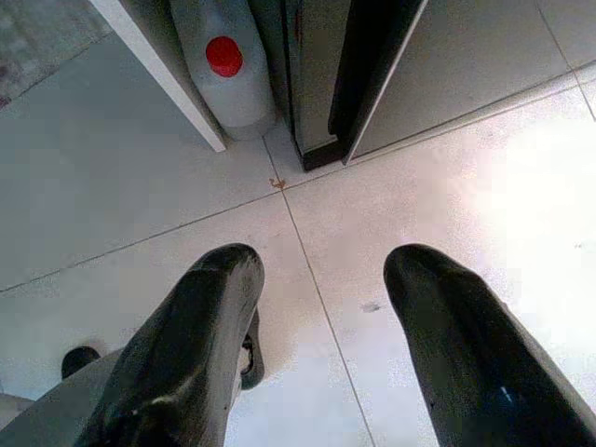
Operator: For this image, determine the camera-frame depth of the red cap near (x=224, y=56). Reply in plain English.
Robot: The camera is 46.0 cm from the red cap near (x=224, y=56).
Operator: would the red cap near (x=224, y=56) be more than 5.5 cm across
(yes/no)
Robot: no
